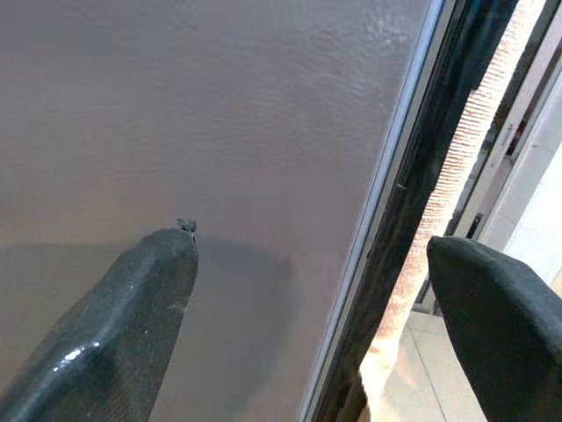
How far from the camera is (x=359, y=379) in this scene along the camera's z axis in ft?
0.690

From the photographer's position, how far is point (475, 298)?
0.078 metres

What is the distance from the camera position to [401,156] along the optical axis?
0.153m

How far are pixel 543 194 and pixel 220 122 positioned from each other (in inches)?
53.69

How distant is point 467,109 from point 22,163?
7.48 inches

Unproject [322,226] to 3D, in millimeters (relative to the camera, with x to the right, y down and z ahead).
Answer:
(20, 7, 166)

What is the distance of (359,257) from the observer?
0.572 ft

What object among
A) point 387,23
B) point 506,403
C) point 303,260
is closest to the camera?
point 506,403

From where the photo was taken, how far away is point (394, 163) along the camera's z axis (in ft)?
0.503

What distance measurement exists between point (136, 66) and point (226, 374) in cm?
17.1

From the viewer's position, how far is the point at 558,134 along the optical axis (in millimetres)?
1090

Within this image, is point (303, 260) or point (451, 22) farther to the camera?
point (303, 260)

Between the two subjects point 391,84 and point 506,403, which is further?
point 391,84

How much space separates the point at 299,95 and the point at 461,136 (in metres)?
0.072

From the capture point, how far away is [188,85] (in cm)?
13.8

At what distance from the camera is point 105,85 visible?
5.44 inches

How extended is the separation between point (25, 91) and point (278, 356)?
176 millimetres

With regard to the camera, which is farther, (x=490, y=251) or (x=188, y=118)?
(x=188, y=118)

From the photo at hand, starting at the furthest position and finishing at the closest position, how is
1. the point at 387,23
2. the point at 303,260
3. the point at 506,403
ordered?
1. the point at 303,260
2. the point at 387,23
3. the point at 506,403

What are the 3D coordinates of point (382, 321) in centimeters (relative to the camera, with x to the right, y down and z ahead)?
(5.6, 6.0, 19.4)

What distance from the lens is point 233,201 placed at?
6.30 inches

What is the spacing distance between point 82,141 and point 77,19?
1.80 inches

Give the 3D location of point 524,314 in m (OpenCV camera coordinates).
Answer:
(0.044, 0.019, 0.064)
